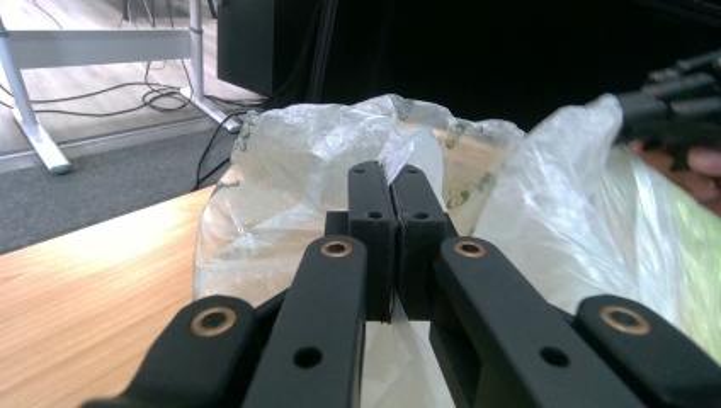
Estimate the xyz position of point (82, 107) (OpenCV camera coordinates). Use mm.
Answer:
(-1359, -471, 1788)

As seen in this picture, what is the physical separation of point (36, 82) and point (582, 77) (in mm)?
2451

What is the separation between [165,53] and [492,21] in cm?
152.5

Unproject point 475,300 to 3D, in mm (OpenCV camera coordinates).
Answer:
(19, 16, 63)

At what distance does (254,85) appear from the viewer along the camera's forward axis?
6.602ft

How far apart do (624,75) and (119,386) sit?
1266mm

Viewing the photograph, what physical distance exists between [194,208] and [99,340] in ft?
0.707

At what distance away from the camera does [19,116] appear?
5.249 ft

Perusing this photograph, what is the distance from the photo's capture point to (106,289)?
15.97 inches

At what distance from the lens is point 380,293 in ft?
0.296

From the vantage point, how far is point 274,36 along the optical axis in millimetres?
1749

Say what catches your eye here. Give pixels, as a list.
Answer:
- bag [289, 160]

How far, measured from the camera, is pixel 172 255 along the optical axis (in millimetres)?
461

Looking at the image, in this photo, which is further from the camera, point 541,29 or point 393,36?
point 393,36

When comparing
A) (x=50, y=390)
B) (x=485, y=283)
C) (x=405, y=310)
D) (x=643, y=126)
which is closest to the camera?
(x=485, y=283)

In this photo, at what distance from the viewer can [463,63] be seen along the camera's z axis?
134.3 cm

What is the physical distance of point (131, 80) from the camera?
2.111m
